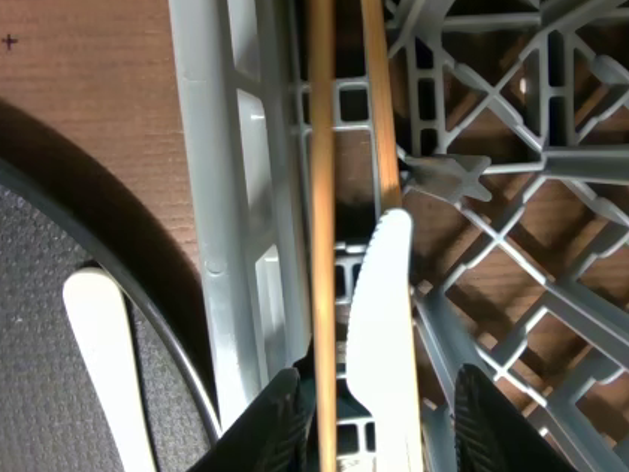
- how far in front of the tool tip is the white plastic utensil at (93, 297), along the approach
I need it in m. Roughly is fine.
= 0.09
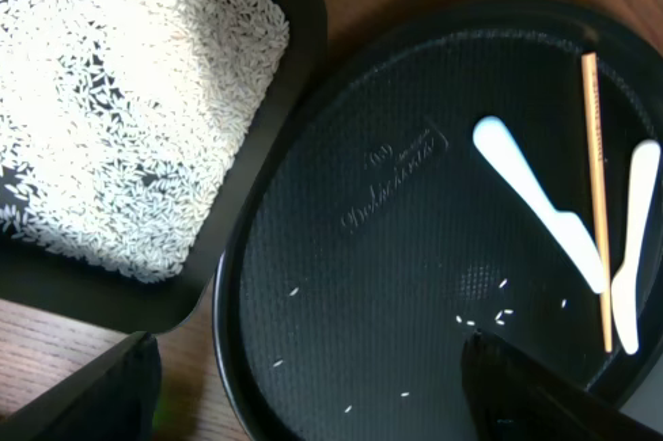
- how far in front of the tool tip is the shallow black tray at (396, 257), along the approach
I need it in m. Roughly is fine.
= 0.17
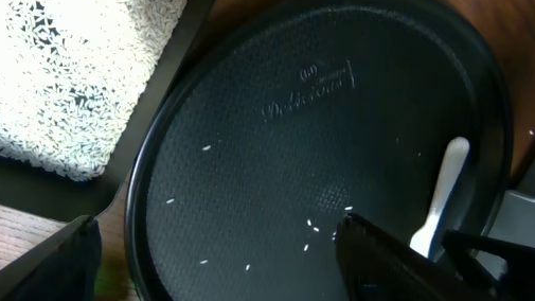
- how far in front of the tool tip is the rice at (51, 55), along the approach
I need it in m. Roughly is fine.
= 0.14
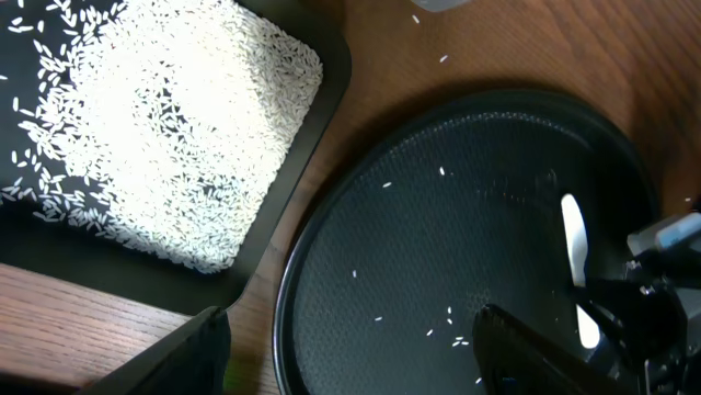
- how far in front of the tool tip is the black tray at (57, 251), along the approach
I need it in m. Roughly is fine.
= 0.10
